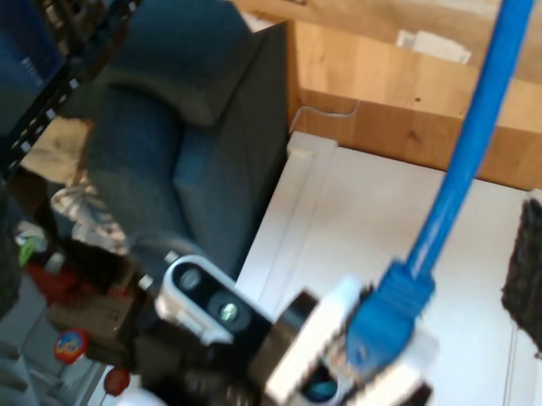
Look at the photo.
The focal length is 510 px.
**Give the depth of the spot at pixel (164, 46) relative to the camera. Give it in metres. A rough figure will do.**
1.1 meters

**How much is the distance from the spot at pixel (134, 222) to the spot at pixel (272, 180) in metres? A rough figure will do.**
0.8 meters

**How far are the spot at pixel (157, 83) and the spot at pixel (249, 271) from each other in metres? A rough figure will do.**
0.9 meters

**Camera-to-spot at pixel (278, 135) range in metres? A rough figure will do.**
1.8 meters

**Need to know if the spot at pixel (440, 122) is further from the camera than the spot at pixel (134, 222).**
yes

